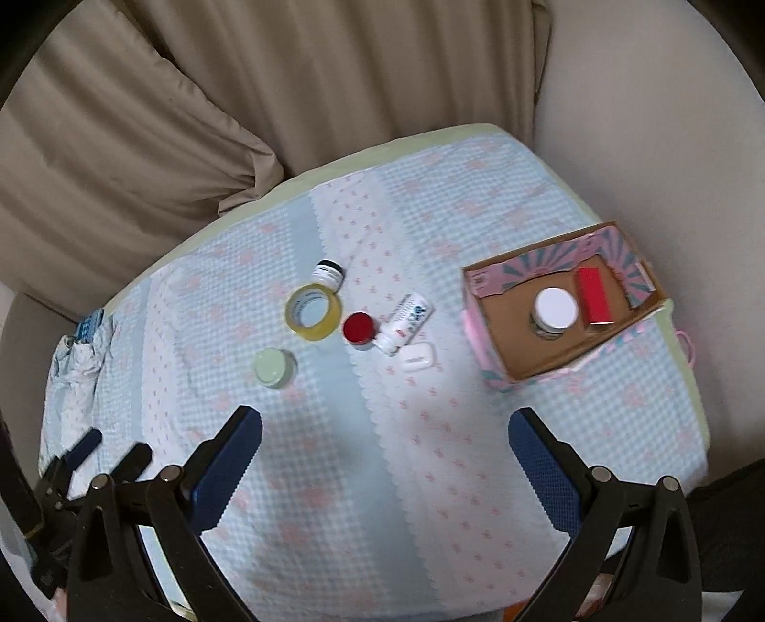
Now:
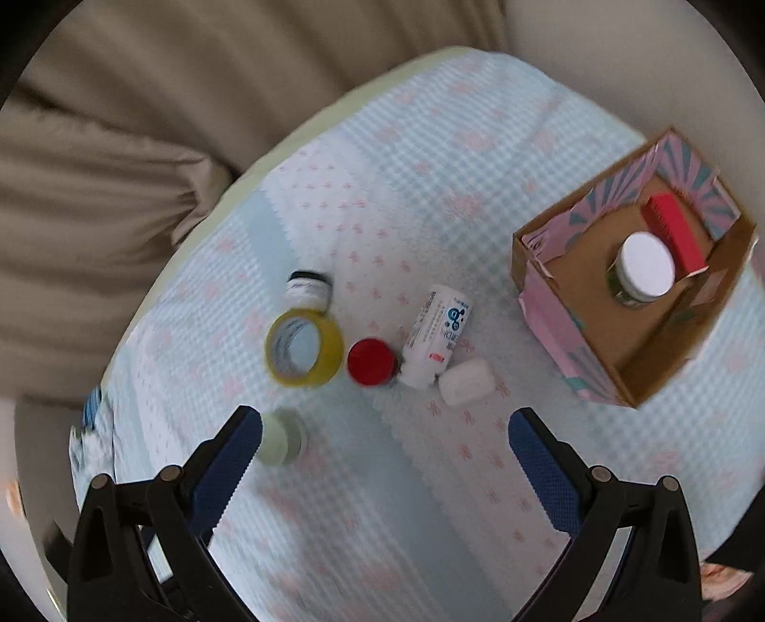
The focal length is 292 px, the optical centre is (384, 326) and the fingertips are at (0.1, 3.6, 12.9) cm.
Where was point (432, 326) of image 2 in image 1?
[402, 313]
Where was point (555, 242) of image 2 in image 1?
[494, 282]
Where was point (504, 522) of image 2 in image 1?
[421, 463]
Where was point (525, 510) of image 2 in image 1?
[438, 457]
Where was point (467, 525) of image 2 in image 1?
[394, 459]
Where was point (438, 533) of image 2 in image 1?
[371, 462]
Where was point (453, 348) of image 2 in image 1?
[412, 331]
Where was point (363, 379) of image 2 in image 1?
[349, 338]
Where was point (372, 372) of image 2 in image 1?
[356, 335]
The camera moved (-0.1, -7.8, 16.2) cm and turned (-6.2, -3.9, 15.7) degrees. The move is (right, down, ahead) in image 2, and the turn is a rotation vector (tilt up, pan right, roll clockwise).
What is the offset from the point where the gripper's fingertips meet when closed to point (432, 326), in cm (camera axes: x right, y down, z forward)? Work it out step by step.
In image 1: (402, 313)
Lens distortion: small
With the camera's turn undone = (402, 313) rotated by (6.2, 3.9, -15.7) degrees = (414, 274)
Parallax in y = 274 − 326 = -52 px
Pixels from centre = 274 − 326 = -52 px
Depth = (focal length × move down − pixels from centre × move ahead) ÷ parallax = (292 × (-7.8) − (-52) × 16.2) ÷ (-52) = (-2277.6 − (-842.4)) ÷ (-52) = -1435.2 ÷ (-52) = 27.6 cm
Right of the camera = (x − centre x) × depth ÷ focal length = (432 − 384) × 27.6 ÷ 292 = 4.5 cm
Down from the camera = (y − centre y) × depth ÷ focal length = (326 − 326) × 27.6 ÷ 292 = 0.0 cm
Offset = (right, down, depth) − fingertips = (4.5, 0.0, 27.6) − (0.1, 3.6, 12.9) = (4.4, -3.6, 14.7) cm
Between the fingers? no
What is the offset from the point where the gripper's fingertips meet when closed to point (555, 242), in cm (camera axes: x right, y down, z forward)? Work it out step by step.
In image 1: (494, 282)
Lens distortion: too large to triangulate
Estimated depth ≈ 24.6 cm
Right of the camera ≈ 17.1 cm
Down from the camera ≈ -8.4 cm
Offset = (right, down, depth) − fingertips = (17.1, -8.4, 24.6) − (0.1, 3.6, 12.9) = (17.0, -12.0, 11.7) cm
Between the fingers? no
